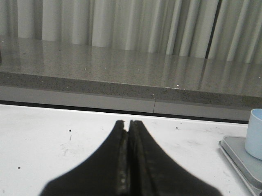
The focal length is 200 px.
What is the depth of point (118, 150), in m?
0.084
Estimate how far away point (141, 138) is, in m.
0.098
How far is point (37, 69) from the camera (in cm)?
60.3
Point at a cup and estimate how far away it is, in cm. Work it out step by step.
Location: (255, 134)
Opposite edges: (253, 108), (253, 156)
Apparent span = 156 − 108 = 48 px
True span ≈ 9.4 cm
Distance = focal length × true span / apparent span = 200 × 9.4 / 48 = 39.2 cm
